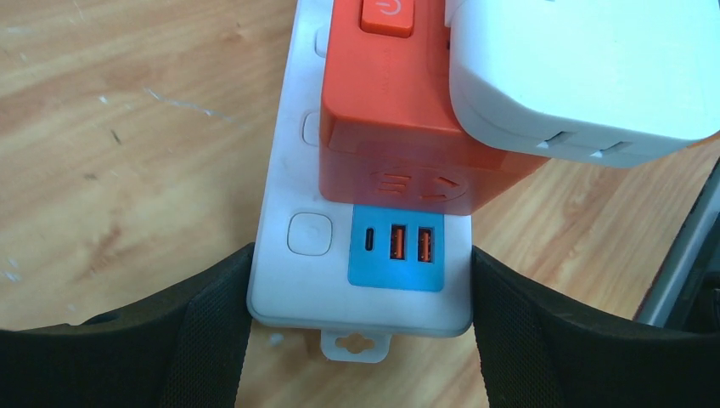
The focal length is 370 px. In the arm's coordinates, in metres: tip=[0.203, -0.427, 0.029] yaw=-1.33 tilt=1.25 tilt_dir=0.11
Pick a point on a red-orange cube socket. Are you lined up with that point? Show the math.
Red-orange cube socket: at (403, 161)
Going straight down, the gripper lands at: (364, 253)
Offset right in the image ≈ -0.014 m, ignoring height (the point only appears right of the landing spot because of the viewpoint)
Offset up in the image ≈ 0.010 m
Image right, in the arm's axes = (cos(yaw), sin(yaw)) = (cos(-1.33), sin(-1.33)) = (0.238, -0.971)
Image up, in the arm's axes = (-sin(yaw), cos(yaw)) = (0.971, 0.238)
Move = offset right · image right + offset up · image up = -0.014 · (0.238, -0.971) + 0.010 · (0.971, 0.238) = (0.006, 0.016) m
Target = tip + move = (0.203, -0.427) + (0.006, 0.016) = (0.209, -0.411) m
Length of the move = √(0.006² + 0.016²) = 0.017 m
Lined up (within 0.02 m)? 0.017 < 0.02, so yes
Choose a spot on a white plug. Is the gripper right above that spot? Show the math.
White plug: at (586, 76)
Going straight down, the gripper lands at: (364, 253)
Offset right in the image ≈ 0.003 m
Offset up in the image ≈ 0.013 m
Image right, in the arm's axes = (cos(yaw), sin(yaw)) = (cos(-1.33), sin(-1.33)) = (0.238, -0.971)
Image up, in the arm's axes = (-sin(yaw), cos(yaw)) = (0.971, 0.238)
Move = offset right · image right + offset up · image up = 0.003 · (0.238, -0.971) + 0.013 · (0.971, 0.238) = (0.013, 0.000) m
Target = tip + move = (0.203, -0.427) + (0.013, 0.000) = (0.216, -0.427) m
Length of the move = √(0.013² + 0.000²) = 0.013 m
Lined up (within 0.02 m)? 0.013 < 0.02, so yes
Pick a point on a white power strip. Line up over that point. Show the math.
White power strip: at (408, 297)
Going straight down, the gripper lands at: (364, 253)
Offset right in the image ≈ 0.005 m
Offset up in the image ≈ -0.020 m
Image right, in the arm's axes = (cos(yaw), sin(yaw)) = (cos(-1.33), sin(-1.33)) = (0.238, -0.971)
Image up, in the arm's axes = (-sin(yaw), cos(yaw)) = (0.971, 0.238)
Move = offset right · image right + offset up · image up = 0.005 · (0.238, -0.971) + (-0.020) · (0.971, 0.238) = (-0.018, -0.010) m
Target = tip + move = (0.203, -0.427) + (-0.018, -0.010) = (0.185, -0.437) m
Length of the move = √((-0.018)² + (-0.010)²) = 0.021 m
Lined up to begin with (within 0.02 m)? 0.021 ≥ 0.02, so no
